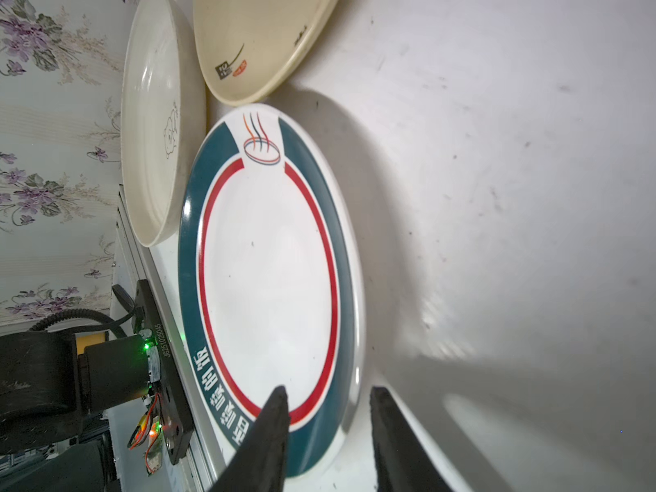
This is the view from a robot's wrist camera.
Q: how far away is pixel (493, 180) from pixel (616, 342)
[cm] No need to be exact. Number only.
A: 4
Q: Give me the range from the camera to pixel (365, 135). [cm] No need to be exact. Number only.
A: 11
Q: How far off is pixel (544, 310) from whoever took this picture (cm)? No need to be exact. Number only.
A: 7
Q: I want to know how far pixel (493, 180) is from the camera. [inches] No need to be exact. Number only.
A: 3
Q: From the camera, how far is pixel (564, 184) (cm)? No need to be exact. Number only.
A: 7
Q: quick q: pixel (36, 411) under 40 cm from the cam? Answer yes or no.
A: yes
